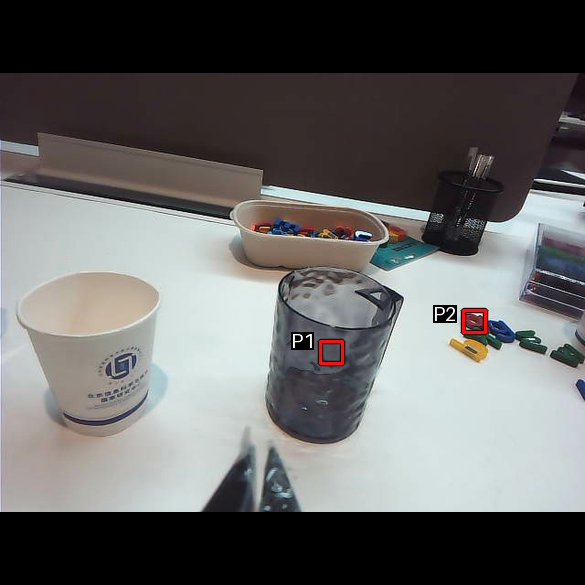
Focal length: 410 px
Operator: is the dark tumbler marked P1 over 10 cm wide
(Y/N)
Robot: N
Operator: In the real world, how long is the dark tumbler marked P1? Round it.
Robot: 12 cm
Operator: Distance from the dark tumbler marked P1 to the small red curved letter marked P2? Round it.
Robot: 26 cm
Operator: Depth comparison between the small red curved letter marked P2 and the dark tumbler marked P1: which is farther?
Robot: The small red curved letter
